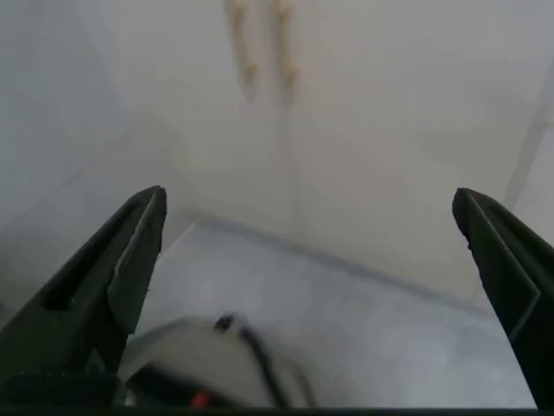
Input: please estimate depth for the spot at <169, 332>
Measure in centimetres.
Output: 76
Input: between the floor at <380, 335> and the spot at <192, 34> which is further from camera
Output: floor at <380, 335>
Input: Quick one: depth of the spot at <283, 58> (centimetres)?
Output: 65
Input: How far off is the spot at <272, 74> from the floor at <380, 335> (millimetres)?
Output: 650
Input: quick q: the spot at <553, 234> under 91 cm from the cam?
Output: yes
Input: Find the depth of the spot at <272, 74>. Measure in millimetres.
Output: 687
